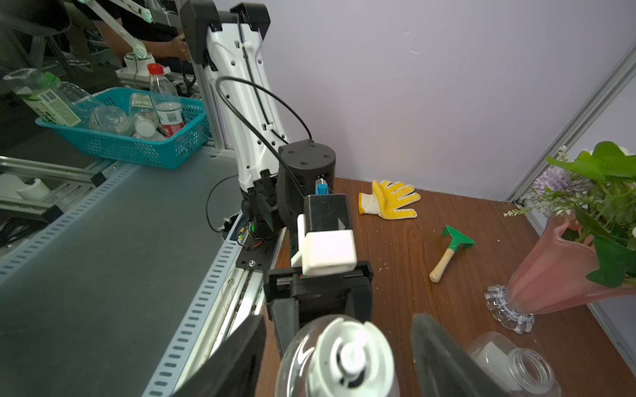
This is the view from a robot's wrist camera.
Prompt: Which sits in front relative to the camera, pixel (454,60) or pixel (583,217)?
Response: Pixel (583,217) is nearer the lens.

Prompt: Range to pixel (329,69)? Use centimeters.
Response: 57.9 centimetres from the camera.

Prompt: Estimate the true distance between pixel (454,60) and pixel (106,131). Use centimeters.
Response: Just about 91.8 centimetres.

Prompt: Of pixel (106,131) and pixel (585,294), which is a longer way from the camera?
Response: Pixel (106,131) is further.

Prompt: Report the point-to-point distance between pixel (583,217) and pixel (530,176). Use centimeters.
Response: Roughly 49.2 centimetres.

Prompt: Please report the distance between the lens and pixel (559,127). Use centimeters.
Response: 59.9 centimetres from the camera.

